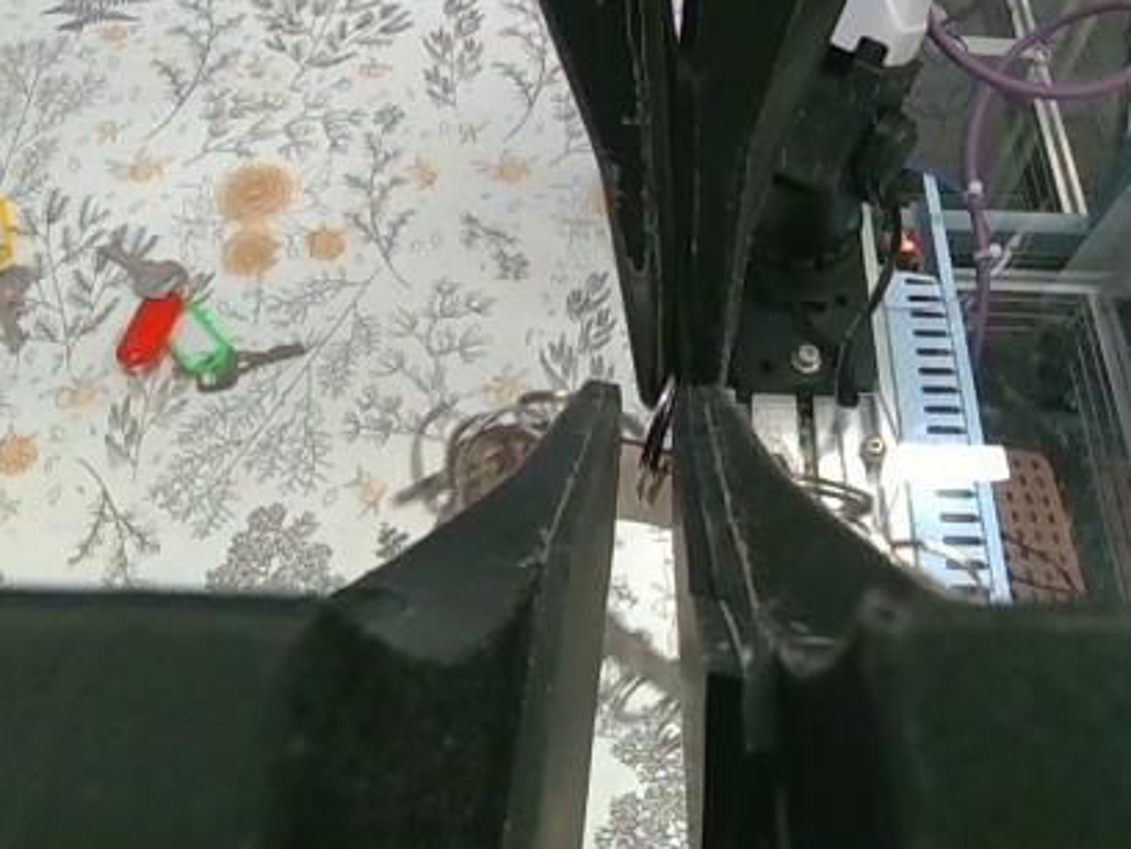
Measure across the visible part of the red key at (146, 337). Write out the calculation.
Physical span ~ 4.3 cm
Opposite edges: (129, 372), (169, 293)
Span in the image = sqrt((169 - 129)**2 + (372 - 293)**2) = 89 px
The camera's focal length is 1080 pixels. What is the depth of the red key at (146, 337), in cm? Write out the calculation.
Distance = focal length * physical span / span in the image = 1080 * 4.3 / 89 = 52.2 cm
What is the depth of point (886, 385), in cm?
53.0
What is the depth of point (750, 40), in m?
0.125
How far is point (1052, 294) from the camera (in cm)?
56.8
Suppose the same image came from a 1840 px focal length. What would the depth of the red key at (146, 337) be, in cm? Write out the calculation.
Distance = focal length * physical span / span in the image = 1840 * 4.3 / 89 = 88.9 cm
